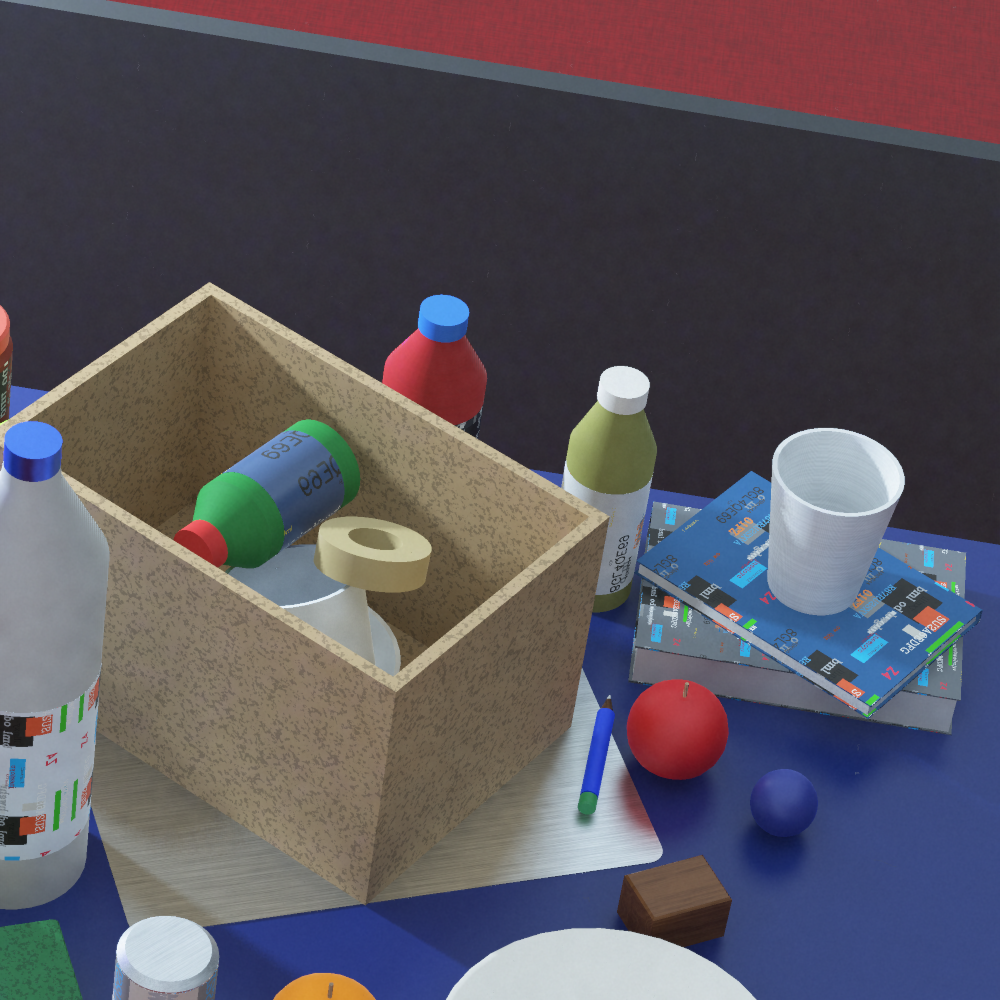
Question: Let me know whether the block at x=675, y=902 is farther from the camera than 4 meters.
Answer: no

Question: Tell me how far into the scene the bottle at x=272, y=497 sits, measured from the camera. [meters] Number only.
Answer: 2.37

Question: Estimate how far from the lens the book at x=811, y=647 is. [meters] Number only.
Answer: 2.50

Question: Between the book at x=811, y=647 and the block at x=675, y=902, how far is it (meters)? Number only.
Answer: 0.23

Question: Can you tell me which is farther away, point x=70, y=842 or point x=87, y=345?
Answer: point x=87, y=345

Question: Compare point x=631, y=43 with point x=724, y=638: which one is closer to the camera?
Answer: point x=724, y=638

